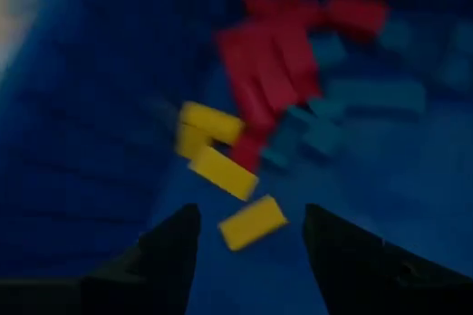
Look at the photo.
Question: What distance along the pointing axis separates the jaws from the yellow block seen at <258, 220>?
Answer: 15.8 cm

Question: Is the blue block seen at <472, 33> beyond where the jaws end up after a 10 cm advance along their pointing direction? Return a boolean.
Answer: True

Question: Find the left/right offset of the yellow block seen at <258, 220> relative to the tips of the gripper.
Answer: Right 2.0 cm

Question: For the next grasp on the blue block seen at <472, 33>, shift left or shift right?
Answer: Right

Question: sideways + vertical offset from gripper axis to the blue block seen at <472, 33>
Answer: Right 22.2 cm; up 7.9 cm

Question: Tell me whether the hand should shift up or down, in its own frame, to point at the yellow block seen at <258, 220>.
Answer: Down

